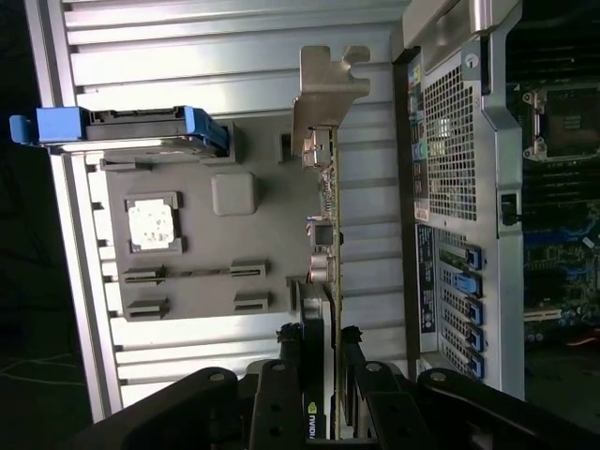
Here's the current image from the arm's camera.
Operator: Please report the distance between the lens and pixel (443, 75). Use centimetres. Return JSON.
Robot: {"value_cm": 28.7}
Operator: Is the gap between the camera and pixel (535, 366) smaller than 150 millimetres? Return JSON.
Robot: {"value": false}
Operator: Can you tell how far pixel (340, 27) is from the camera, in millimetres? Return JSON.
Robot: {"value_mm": 372}
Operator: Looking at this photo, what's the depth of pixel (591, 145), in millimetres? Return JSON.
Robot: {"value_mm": 373}
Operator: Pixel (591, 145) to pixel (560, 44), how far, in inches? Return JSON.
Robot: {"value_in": 4.2}
